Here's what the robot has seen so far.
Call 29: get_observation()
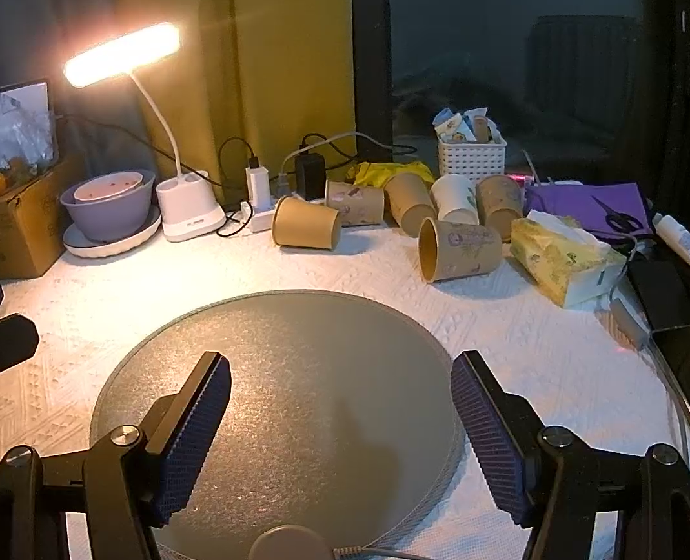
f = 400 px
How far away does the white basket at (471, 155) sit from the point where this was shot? 54.5 cm
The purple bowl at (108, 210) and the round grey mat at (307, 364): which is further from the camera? The purple bowl
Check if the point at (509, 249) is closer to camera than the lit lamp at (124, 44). Nope
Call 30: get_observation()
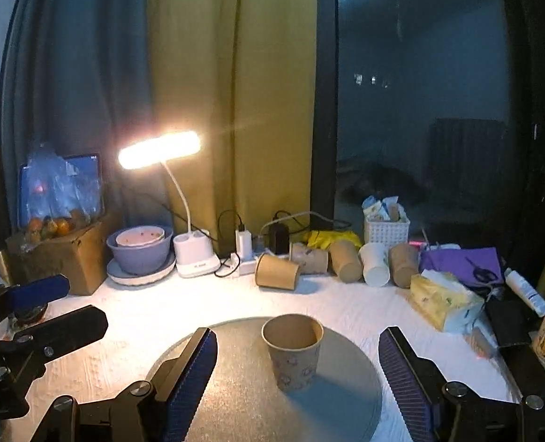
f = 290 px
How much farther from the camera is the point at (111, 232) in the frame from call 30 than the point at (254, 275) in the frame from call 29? 17.0 cm
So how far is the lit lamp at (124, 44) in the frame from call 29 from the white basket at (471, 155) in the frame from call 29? 49.7 cm
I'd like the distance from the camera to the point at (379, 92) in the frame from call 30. 70.6 cm
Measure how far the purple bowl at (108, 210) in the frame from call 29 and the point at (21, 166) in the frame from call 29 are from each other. 19.1 cm
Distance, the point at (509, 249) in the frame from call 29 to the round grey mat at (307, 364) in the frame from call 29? 31.4 cm
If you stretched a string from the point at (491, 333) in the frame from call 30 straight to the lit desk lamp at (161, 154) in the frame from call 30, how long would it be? 66.2 cm
